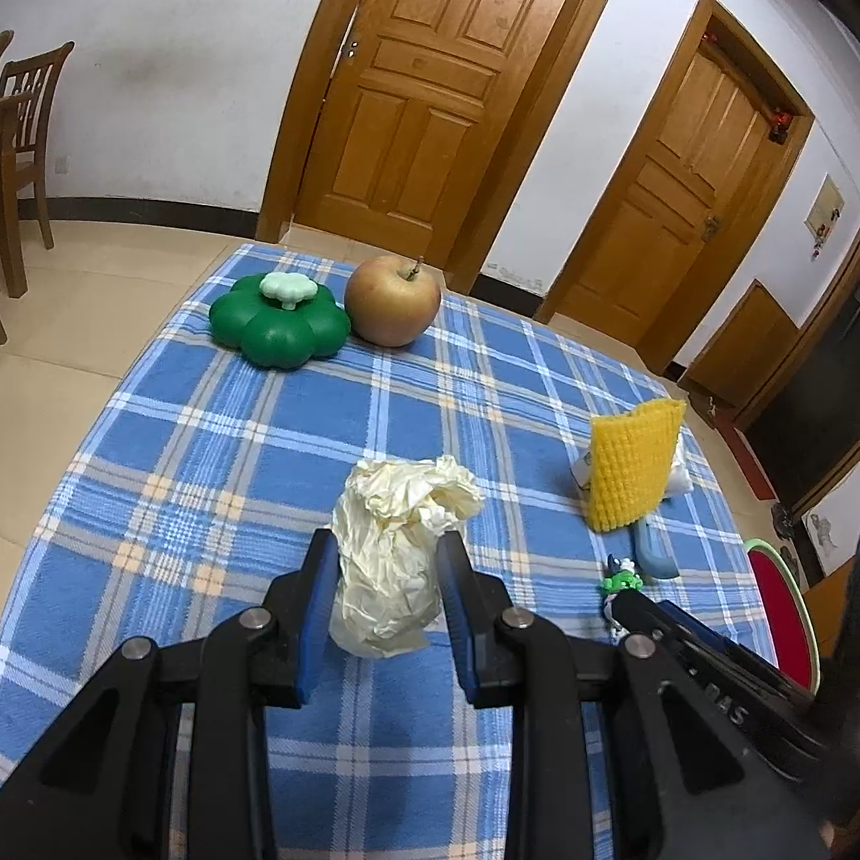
**Question:** State whether the apple lies to the right or left of the yellow sponge as seen in the image.
Options: right | left
**Answer:** left

**Question:** Is the apple narrower than a width of 3 centimetres?
Options: Yes | No
**Answer:** No

**Question:** When the apple is moved to the yellow sponge, is the motion up or down in the image?
Options: down | up
**Answer:** down

